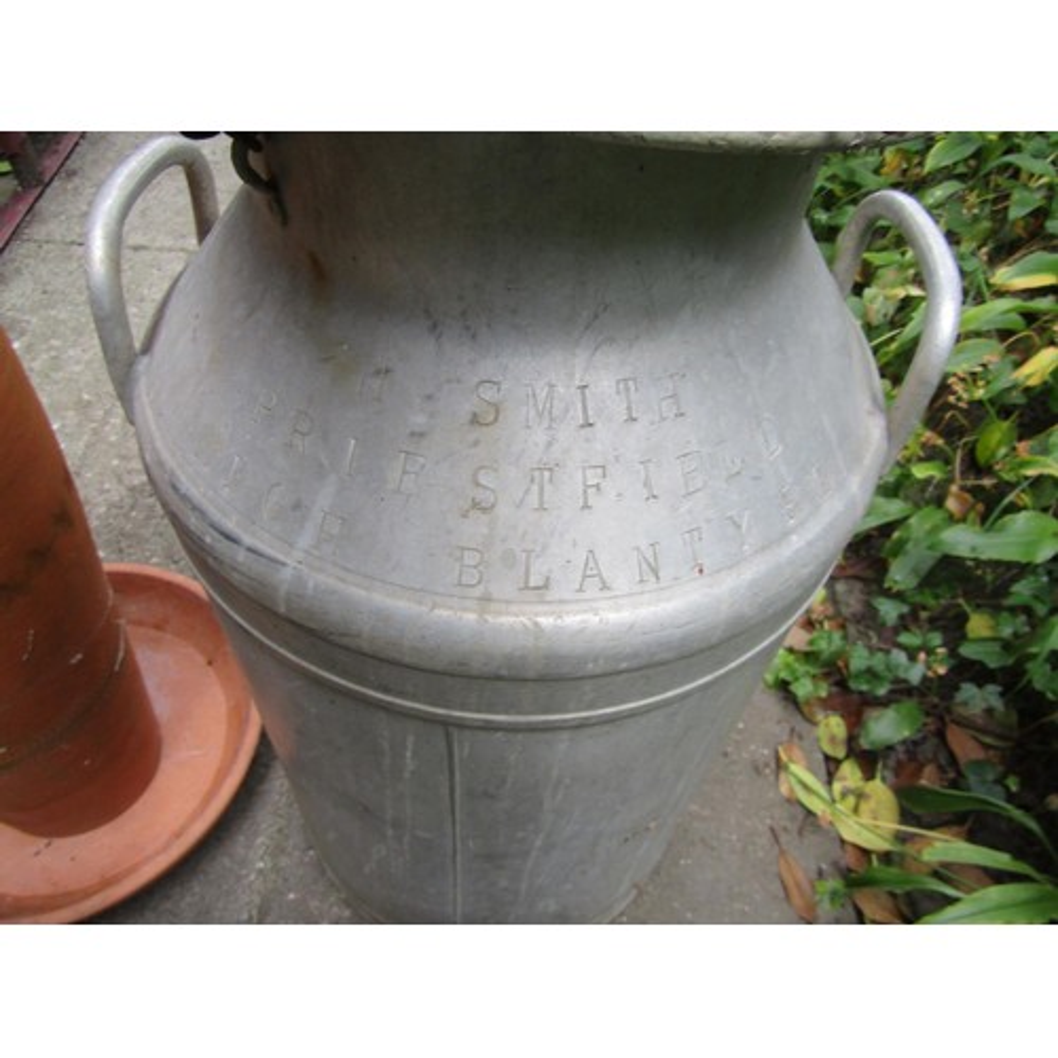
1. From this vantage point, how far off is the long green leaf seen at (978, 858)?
934 mm
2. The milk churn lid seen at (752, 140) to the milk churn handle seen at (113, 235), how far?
324 mm
